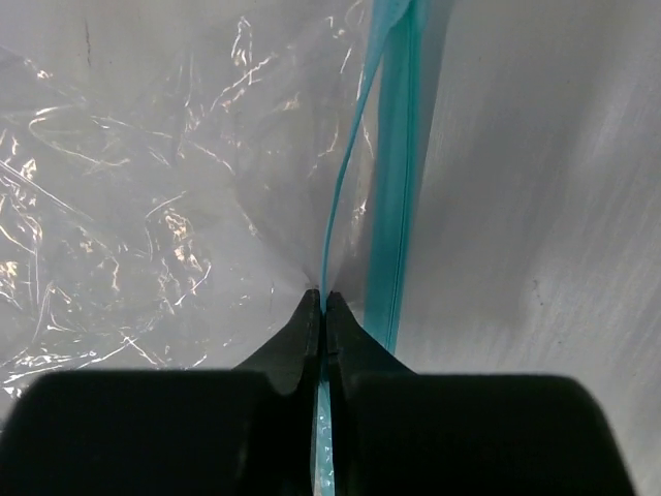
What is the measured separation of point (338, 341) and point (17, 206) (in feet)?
0.511

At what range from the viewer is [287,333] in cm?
10.2

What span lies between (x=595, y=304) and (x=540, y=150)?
48 mm

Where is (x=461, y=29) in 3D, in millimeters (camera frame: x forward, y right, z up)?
(101, 33, 57)

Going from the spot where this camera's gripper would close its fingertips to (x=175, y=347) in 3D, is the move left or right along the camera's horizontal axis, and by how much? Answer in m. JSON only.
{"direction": "left", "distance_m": 0.063}

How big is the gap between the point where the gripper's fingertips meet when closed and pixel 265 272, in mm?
26

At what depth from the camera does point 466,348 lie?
0.449 feet

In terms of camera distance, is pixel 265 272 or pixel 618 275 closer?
pixel 618 275

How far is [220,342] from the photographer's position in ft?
0.532

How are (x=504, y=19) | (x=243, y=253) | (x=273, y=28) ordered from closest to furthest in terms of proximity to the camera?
(x=504, y=19)
(x=273, y=28)
(x=243, y=253)

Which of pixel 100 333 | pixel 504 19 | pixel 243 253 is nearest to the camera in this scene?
pixel 504 19

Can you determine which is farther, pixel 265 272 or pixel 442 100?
pixel 265 272

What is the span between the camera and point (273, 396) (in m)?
0.040

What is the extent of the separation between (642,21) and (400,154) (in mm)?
62

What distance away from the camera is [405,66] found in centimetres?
11.0

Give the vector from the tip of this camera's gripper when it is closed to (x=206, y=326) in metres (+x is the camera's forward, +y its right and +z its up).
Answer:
(0.012, -0.049, -0.010)

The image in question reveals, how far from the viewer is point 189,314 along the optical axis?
0.527ft

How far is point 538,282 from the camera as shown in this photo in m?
0.118

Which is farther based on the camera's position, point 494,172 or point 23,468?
point 494,172

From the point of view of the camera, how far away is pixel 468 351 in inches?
5.39

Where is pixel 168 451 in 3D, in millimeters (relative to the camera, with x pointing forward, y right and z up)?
(29, -12, -15)

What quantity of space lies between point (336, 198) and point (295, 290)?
3.9 centimetres

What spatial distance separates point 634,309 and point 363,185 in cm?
8.5

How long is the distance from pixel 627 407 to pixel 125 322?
18.5cm

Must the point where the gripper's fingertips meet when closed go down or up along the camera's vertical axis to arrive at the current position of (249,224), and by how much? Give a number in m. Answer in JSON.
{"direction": "up", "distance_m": 0.029}

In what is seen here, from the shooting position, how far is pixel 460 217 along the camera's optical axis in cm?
12.0

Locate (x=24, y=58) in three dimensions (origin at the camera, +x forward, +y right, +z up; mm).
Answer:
(159, -123, 77)
